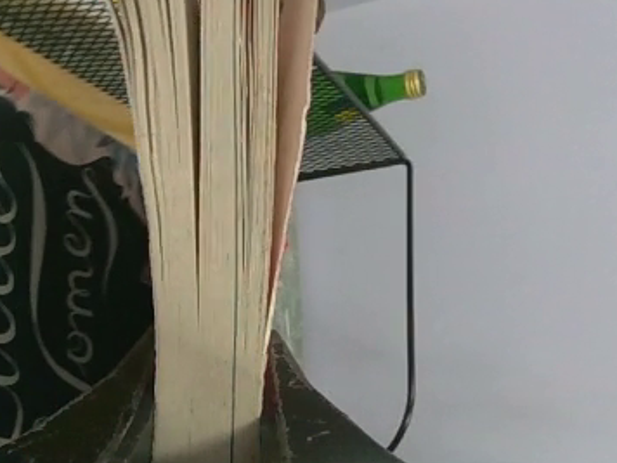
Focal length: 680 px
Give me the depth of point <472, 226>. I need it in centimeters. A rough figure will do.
Its depth is about 78 centimeters.
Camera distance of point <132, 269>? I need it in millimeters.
Looks like 227 millimeters.
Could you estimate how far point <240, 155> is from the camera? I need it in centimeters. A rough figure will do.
About 10 centimeters from the camera.
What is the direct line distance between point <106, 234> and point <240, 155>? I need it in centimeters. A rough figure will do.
Just about 13 centimeters.
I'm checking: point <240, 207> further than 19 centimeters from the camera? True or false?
False
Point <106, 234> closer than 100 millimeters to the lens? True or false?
False
